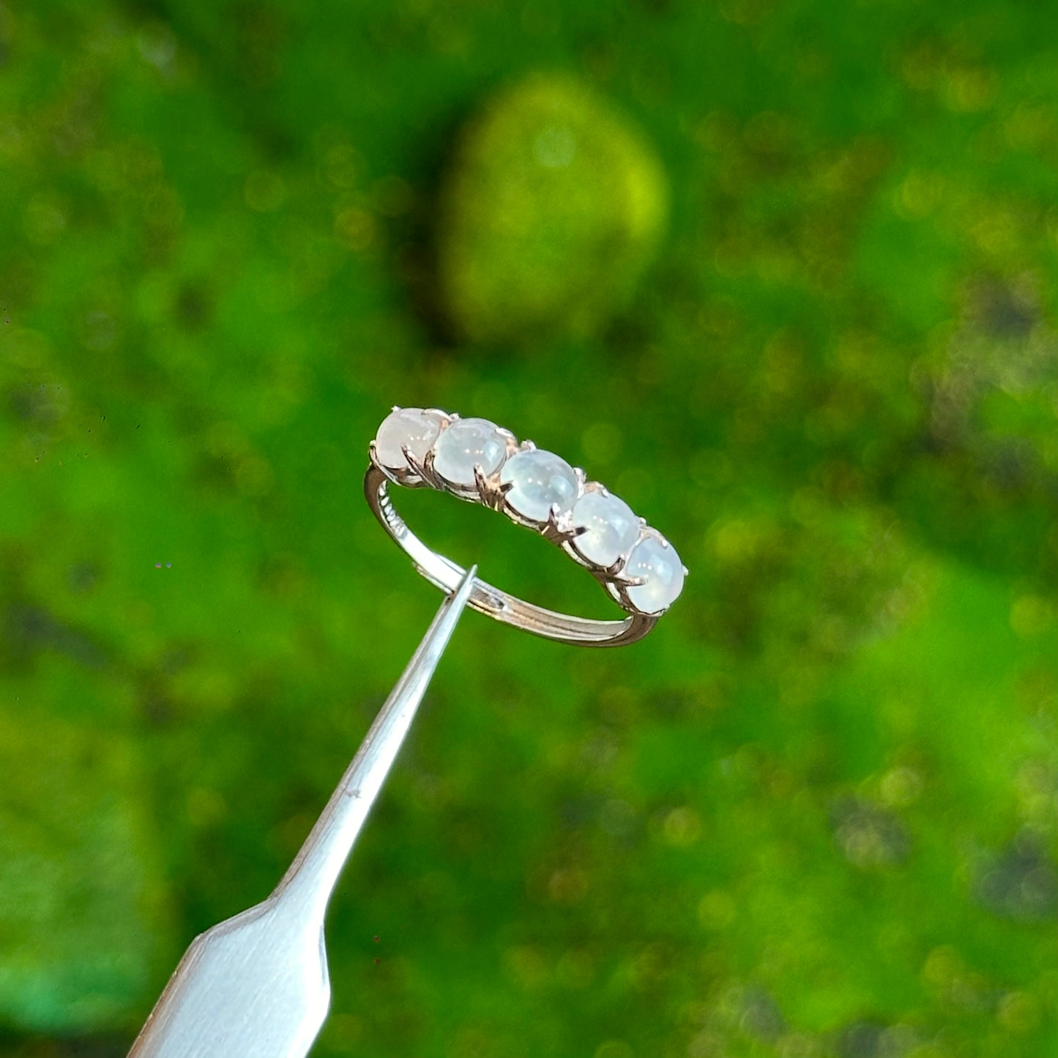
How long is the ring at (529, 506) at its longest point in cm? Tell me briefly.
=> Approximately 1.9 cm.
depth of the ring shank
(in cm) Tell me briefly.
=> Approximately 9.8 cm.
Need the ring shank's length. (in cm) Tell me briefly.
=> Looks like 2.0 cm.
Find the distance between the ring shank at (491, 594) and the translucent cabochon gemstone at (539, 484). (in cm) Answer in a sentence.
=> That's roughly 1.2 cm.
